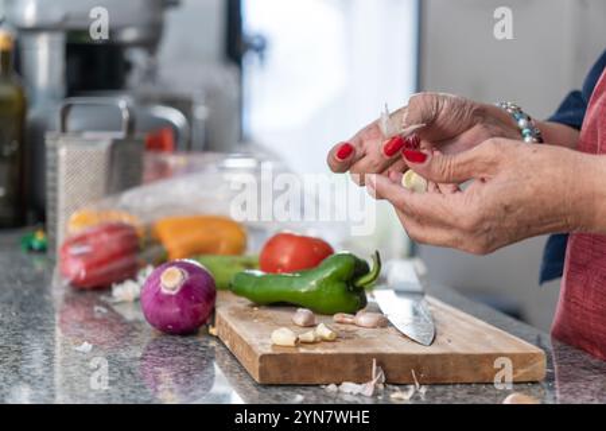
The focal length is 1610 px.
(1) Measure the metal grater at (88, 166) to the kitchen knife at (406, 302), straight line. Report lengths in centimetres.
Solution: The distance is about 60.7 cm.
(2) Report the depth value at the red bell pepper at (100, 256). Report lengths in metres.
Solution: Maybe 1.901 m.
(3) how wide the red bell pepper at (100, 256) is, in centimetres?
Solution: My estimate is 6.9 cm.
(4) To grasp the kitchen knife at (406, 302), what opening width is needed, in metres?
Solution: I'd estimate 0.047 m.
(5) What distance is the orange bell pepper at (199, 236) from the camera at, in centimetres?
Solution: It's about 201.0 cm away.
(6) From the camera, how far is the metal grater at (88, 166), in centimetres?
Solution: Roughly 212.7 cm from the viewpoint.
